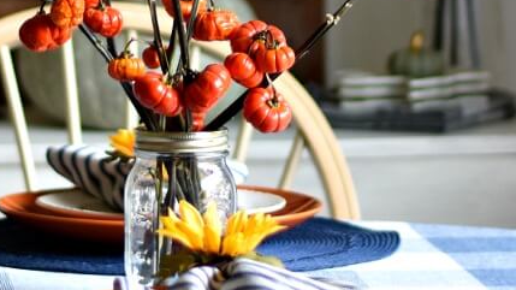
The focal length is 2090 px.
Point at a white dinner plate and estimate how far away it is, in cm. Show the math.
Location: (106, 212)
Opposite edges: (36, 202), (284, 202)
Apparent size = 284 - 36 = 248 px
Actual size ≈ 22.6 cm
Depth = focal length · actual size / apparent size = 2090 · 22.6 / 248 = 190.5 cm
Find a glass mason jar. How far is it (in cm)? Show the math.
Location: (167, 188)
Opposite edges: (125, 273), (206, 132)
Apparent size = √((206 - 125)² + (273 - 132)²) = 163 px
Actual size ≈ 12.0 cm
Depth = focal length · actual size / apparent size = 2090 · 12.0 / 163 = 153.9 cm
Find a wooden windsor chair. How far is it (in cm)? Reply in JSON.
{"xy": [3, 53], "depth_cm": 230.7}
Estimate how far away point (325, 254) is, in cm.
177.8
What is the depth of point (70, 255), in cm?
176.9
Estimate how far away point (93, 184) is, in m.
1.878
